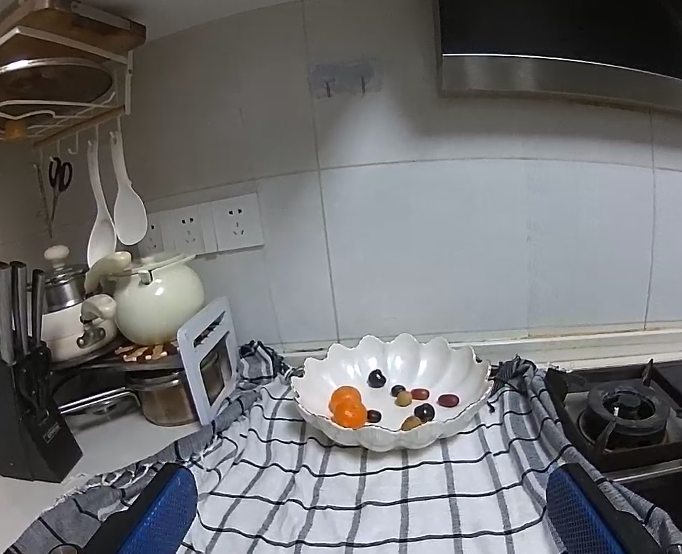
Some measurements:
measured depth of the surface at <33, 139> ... 0.592 metres
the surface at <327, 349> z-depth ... 0.759 metres
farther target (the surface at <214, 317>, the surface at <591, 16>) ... the surface at <214, 317>
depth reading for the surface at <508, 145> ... 0.636 metres
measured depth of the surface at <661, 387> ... 0.482 metres
